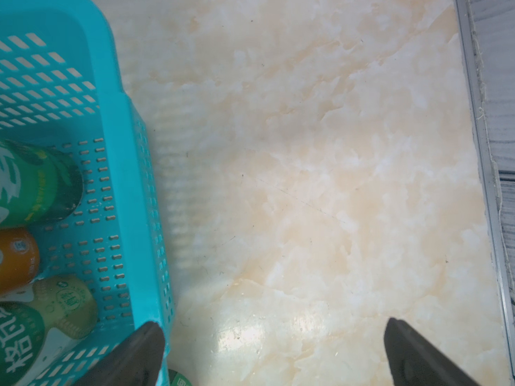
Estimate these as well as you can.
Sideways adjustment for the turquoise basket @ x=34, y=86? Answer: 18.1 centimetres to the left.
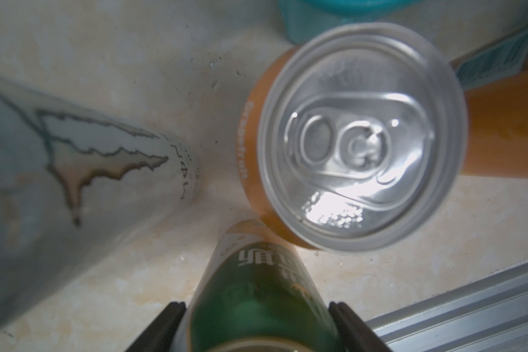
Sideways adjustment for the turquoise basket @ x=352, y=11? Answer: 2.9 centimetres to the right.
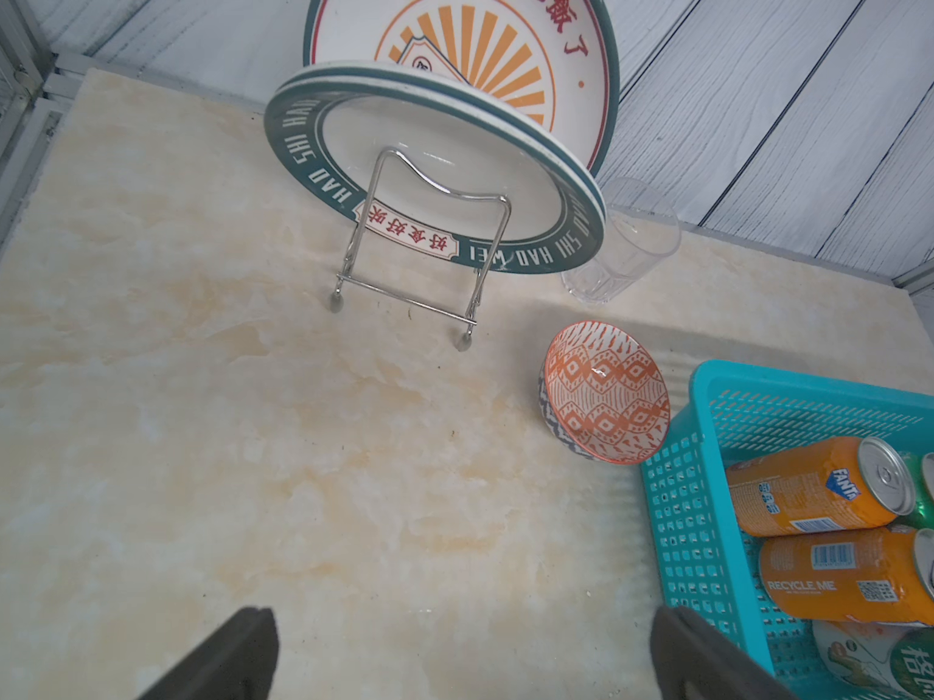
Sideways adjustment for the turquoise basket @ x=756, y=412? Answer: 25.9 centimetres to the right.
